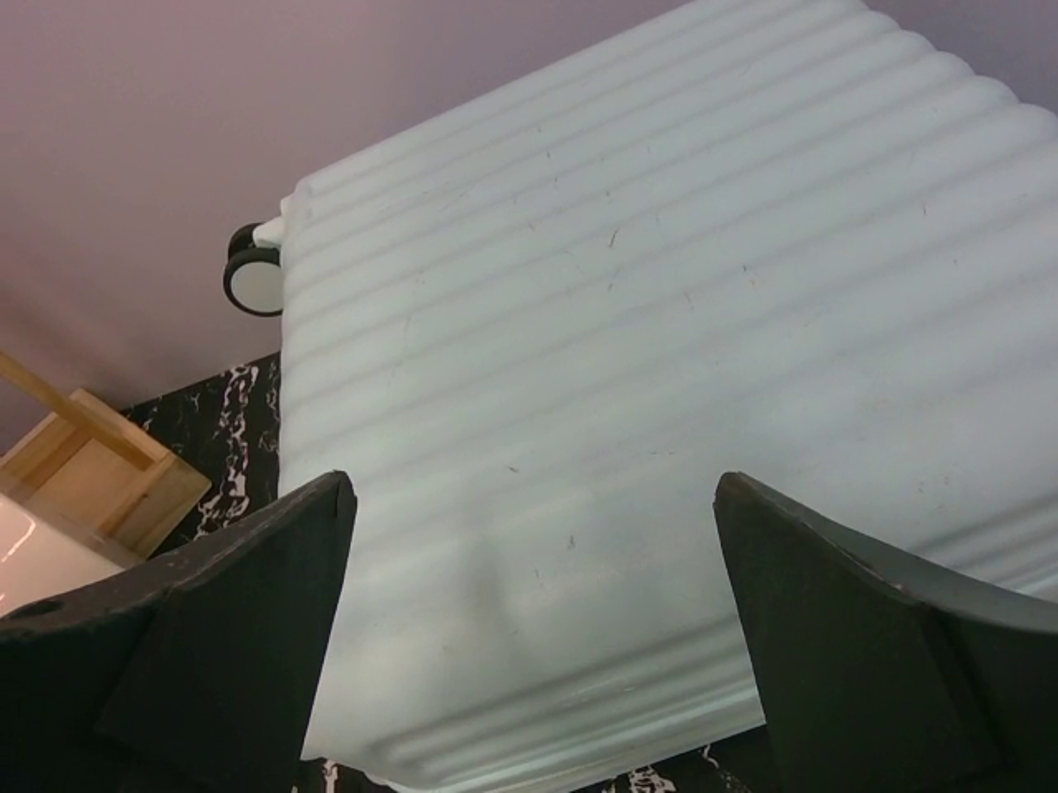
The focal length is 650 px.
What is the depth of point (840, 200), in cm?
28.1
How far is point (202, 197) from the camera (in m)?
0.597
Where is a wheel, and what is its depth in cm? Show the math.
Location: (252, 273)
Endpoints: (252, 248), (252, 314)
Apparent size = 314 - 248 = 66 px
True size ~ 5.0 cm
Distance = focal length * true size / apparent size = 650 * 5.0 / 66 = 49.2 cm
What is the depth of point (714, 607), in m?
0.212
